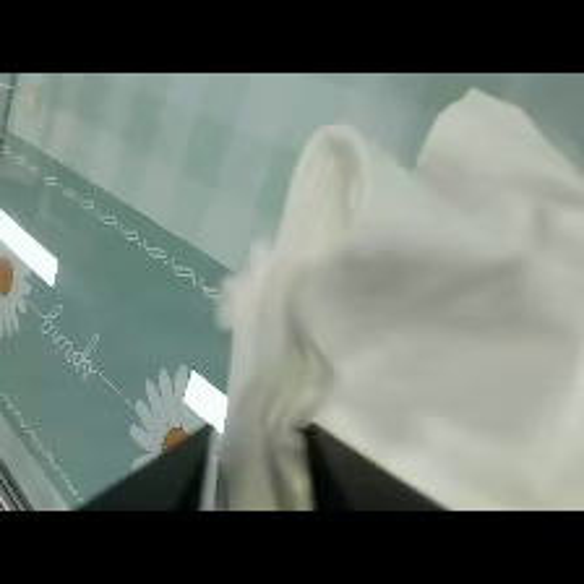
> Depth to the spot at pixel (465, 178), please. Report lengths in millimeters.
approximately 257 millimeters
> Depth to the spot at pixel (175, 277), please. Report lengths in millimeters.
approximately 414 millimeters
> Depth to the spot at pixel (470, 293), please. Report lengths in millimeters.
approximately 252 millimeters
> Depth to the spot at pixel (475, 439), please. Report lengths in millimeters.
approximately 253 millimeters
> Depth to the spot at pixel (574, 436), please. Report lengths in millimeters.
approximately 229 millimeters
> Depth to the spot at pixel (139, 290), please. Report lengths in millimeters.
approximately 449 millimeters
